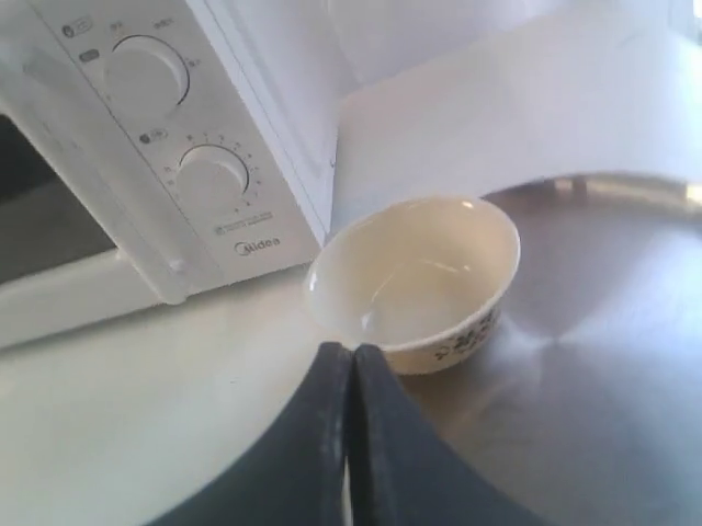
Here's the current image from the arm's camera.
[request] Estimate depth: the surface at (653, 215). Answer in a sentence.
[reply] The surface at (653, 215) is at a depth of 32.5 centimetres.
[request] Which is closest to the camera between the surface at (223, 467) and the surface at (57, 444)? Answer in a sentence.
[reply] In this photo, of the surface at (223, 467) and the surface at (57, 444), the one closer to the camera is the surface at (223, 467).
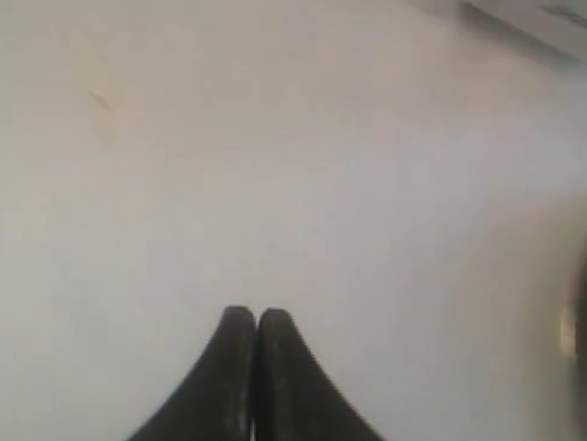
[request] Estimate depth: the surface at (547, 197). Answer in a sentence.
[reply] The surface at (547, 197) is at a depth of 32.2 centimetres.
